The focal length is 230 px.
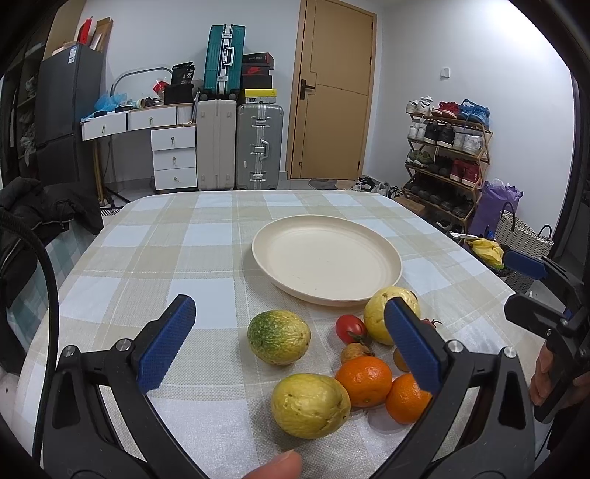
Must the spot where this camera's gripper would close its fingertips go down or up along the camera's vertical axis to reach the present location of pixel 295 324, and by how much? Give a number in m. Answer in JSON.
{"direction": "down", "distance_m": 0.034}

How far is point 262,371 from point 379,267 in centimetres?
21.4

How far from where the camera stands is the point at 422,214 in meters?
1.431

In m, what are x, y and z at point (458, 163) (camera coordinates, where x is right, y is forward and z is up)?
(1.128, 1.142, 0.446)

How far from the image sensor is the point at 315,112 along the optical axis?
2033 mm

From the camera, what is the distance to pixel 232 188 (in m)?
1.708

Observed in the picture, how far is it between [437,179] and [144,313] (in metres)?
1.922

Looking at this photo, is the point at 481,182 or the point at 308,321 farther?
the point at 481,182

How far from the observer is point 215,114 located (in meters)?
1.395

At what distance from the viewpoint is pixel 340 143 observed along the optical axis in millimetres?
2259

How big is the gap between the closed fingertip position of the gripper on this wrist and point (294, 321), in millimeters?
43

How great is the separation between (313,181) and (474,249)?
1.823m

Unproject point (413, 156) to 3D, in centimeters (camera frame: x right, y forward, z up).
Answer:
(96.2, 149.9, 57.5)

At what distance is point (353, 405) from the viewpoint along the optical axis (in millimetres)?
117

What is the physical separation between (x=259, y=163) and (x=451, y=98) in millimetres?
1630

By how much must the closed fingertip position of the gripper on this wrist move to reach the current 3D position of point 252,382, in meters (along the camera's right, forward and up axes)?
(-0.028, 0.016, -0.084)

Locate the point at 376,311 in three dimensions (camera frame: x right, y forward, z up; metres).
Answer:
(0.072, 0.169, -0.067)

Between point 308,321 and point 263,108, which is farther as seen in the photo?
point 263,108

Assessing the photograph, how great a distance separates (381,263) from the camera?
30.2 cm

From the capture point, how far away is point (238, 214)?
0.415 metres

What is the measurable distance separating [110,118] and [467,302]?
78.08 inches

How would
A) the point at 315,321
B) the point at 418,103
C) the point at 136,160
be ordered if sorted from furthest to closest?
the point at 136,160, the point at 418,103, the point at 315,321

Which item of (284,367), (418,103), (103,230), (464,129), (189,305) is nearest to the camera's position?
(189,305)

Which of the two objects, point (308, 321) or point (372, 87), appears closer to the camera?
point (308, 321)

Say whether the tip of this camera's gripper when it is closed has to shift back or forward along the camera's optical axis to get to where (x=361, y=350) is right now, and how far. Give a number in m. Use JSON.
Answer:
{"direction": "forward", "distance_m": 0.026}

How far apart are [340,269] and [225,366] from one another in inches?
7.35

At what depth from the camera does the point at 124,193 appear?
1.658m
